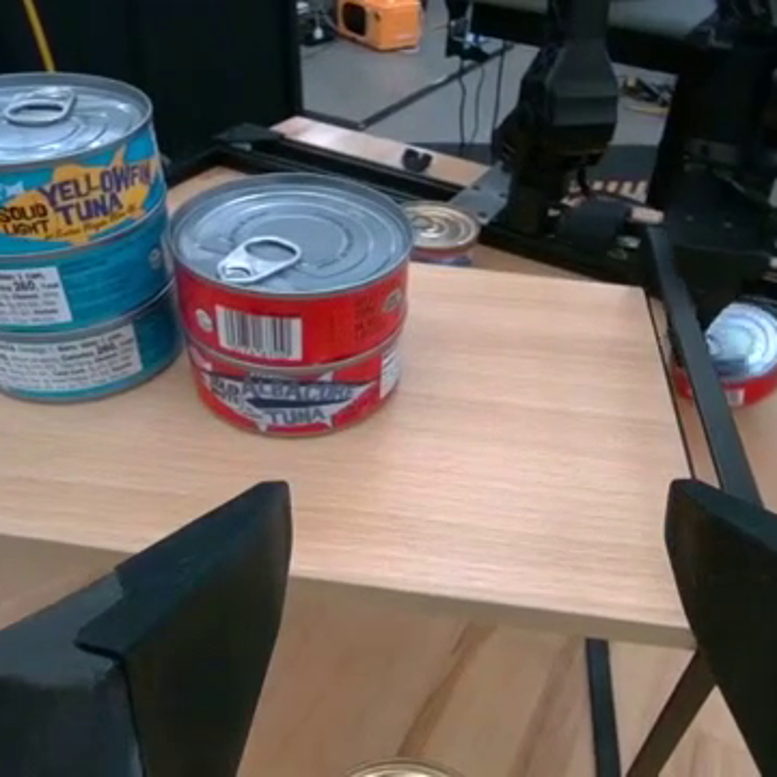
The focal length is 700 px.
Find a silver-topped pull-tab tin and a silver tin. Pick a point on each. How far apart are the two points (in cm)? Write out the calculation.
Silver-topped pull-tab tin: pixel (266, 255), depth ≈ 23.9 cm
Silver tin: pixel (324, 229), depth ≈ 25.2 cm
Difference in the image plane ≈ 2.2 cm
Depth difference = 25.2 - 23.9 = 1.3 cm
Total distance = √(difference in the image plane² + depth difference²) = √(2.2² + 1.3²) = 2.6 cm
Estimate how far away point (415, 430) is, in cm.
26.7
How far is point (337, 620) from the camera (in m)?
0.366
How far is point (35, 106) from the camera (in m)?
0.247
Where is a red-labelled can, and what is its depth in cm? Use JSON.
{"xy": [747, 333], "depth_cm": 48.3}
